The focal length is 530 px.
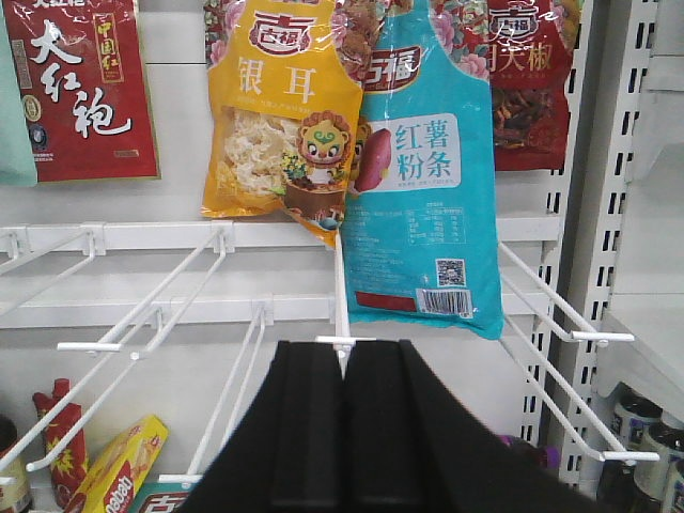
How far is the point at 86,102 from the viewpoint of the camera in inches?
21.42

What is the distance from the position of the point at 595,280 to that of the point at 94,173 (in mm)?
629

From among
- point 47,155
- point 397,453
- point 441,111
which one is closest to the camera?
point 397,453

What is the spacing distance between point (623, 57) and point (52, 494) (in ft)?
2.987

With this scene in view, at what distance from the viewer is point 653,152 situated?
1.984 ft

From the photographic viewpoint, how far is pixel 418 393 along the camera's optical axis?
0.096 m

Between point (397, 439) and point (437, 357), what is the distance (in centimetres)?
65.8

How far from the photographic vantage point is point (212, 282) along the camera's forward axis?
26.11 inches

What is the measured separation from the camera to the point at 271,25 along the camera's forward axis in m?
0.517

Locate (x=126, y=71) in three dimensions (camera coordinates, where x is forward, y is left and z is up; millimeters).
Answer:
(542, 223, 177)

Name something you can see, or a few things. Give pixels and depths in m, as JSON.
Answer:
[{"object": "yellow box", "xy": [118, 460], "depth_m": 0.646}, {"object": "orange pouch", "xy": [281, 111], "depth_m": 0.529}, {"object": "teal pouch", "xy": [426, 170], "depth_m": 0.521}]

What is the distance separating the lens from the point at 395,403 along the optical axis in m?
0.097

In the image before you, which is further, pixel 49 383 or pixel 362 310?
pixel 49 383

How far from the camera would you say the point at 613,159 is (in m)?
0.646

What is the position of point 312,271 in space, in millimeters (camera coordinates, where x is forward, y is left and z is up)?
(664, 39, -38)

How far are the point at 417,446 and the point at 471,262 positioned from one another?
456 millimetres

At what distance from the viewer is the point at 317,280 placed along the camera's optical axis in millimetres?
668

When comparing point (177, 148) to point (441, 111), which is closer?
point (441, 111)
